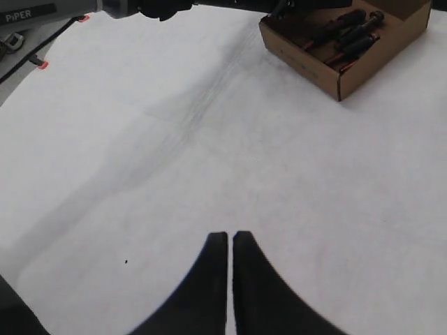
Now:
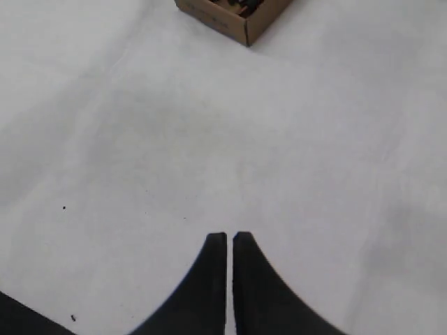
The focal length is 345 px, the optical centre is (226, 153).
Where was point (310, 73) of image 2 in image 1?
[415, 142]
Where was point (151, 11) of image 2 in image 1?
[237, 51]
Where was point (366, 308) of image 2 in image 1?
out of view
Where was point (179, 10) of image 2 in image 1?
[268, 52]
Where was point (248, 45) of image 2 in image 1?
[339, 100]
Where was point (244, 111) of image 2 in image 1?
[327, 177]
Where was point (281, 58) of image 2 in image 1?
[379, 119]
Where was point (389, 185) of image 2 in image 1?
out of view
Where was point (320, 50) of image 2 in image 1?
[431, 114]
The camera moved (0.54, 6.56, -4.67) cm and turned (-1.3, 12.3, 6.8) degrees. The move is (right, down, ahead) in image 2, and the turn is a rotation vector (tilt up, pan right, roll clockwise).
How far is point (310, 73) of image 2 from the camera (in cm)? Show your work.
In image 1: (415, 142)
Lens distortion: small
With the camera's turn undone = (415, 142) rotated by (1.3, -12.3, -6.8) degrees = (325, 119)
Shift in y = 119 − 73 = 46 px
Pixels from centre = 119 − 153 = -34 px
Depth = (focal length × move down − pixels from centre × move ahead) / shift = (345 × 6.56 − (-34) × (-4.67)) / 46 = (2263.2 − 158.78) / 46 = 2104.42 / 46 = 45.7 cm
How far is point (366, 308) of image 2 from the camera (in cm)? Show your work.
In image 1: out of view, so can't triangulate
Estimated depth ≈ 35.0 cm
